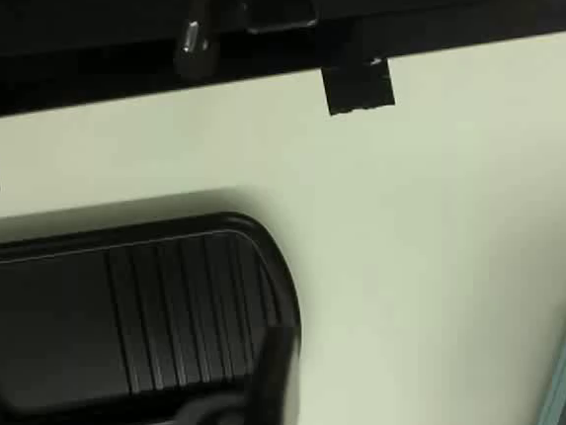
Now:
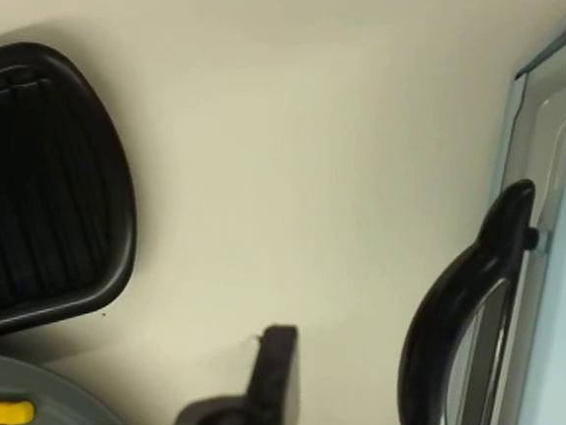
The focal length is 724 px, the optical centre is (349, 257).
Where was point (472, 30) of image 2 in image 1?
[555, 236]
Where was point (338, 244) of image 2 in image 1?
[438, 378]
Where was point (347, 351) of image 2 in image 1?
out of view
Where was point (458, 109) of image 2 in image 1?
[538, 291]
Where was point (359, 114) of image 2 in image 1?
[467, 286]
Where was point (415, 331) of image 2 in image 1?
out of view
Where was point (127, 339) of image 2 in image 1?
out of view
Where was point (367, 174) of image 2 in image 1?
[467, 330]
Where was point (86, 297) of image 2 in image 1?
hidden
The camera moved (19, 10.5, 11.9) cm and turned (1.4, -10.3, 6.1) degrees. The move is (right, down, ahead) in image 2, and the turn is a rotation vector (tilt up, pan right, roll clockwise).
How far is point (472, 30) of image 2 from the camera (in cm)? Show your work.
In image 1: (555, 236)
Lens distortion: small
Without the rotation = (555, 236) rotated by (-1.4, 10.3, -6.1) degrees = (702, 222)
Disparity in x = 702 - 472 = 230 px
Pixels from centre = 702 - 349 = 353 px
Depth = (focal length * move right - pixels from centre * move ahead) / disparity = (724 * 19 - 353 * 11.9) / 230 = (13756 - 4200.7) / 230 = 9555.3 / 230 = 41.5 cm
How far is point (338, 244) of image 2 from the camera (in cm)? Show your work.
In image 1: (438, 378)
Lens distortion: small
Without the rotation = (438, 378) rotated by (-1.4, 10.3, -6.1) degrees = (589, 384)
Disparity in x = 589 - 338 = 251 px
Pixels from centre = 589 - 349 = 240 px
Depth = (focal length * move right - pixels from centre * move ahead) / disparity = (724 * 19 - 240 * 11.9) / 251 = (13756 - 2856) / 251 = 10900 / 251 = 43.4 cm
